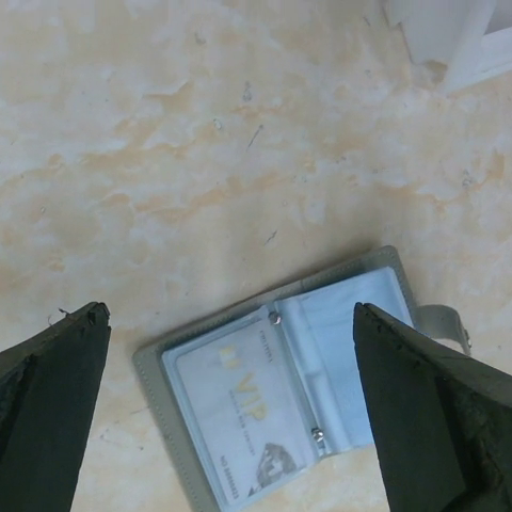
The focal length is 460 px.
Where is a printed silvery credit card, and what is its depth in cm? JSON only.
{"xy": [233, 370], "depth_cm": 24.1}
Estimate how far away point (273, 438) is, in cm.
24.9
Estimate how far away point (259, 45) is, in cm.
26.0
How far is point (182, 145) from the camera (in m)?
0.248
